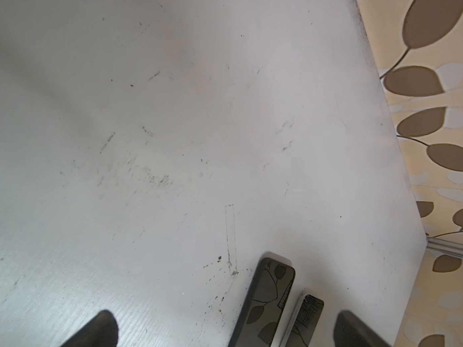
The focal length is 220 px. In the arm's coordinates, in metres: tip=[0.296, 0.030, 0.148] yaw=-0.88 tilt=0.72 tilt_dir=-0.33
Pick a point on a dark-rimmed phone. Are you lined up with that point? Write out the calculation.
Dark-rimmed phone: pixel (261, 318)
Spot straight below the gripper: (133, 242)
Offset right in the picture ≈ 0.161 m
Offset up in the picture ≈ -0.132 m
Picture right, in the arm's axes = (cos(yaw), sin(yaw)) = (cos(-0.88), sin(-0.88)) = (0.637, -0.771)
Picture up, in the arm's axes = (-sin(yaw), cos(yaw)) = (0.771, 0.637)
Move = offset right × picture right + offset up × picture up = 0.161 × (0.637, -0.771) + (-0.132) × (0.771, 0.637) = (0.001, -0.208) m
Goal = tip + move = (0.296, 0.030) + (0.001, -0.208) = (0.297, -0.178) m
Length of the move = √(0.001² + (-0.208)²) = 0.208 m
Lined up (within 0.02 m)? 0.208 ≥ 0.02, so no
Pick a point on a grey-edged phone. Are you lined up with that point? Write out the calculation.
Grey-edged phone: pixel (295, 339)
Spot straight below the gripper: (133, 242)
Offset right in the picture ≈ 0.242 m
Offset up in the picture ≈ -0.199 m
Picture right, in the arm's axes = (cos(yaw), sin(yaw)) = (cos(-0.88), sin(-0.88)) = (0.637, -0.771)
Picture up, in the arm's axes = (-sin(yaw), cos(yaw)) = (0.771, 0.637)
Move = offset right × picture right + offset up × picture up = 0.242 × (0.637, -0.771) + (-0.199) × (0.771, 0.637) = (0.001, -0.313) m
Goal = tip + move = (0.296, 0.030) + (0.001, -0.313) = (0.297, -0.283) m
Length of the move = √(0.001² + (-0.313)²) = 0.313 m
Lined up (within 0.02 m)? 0.313 ≥ 0.02, so no
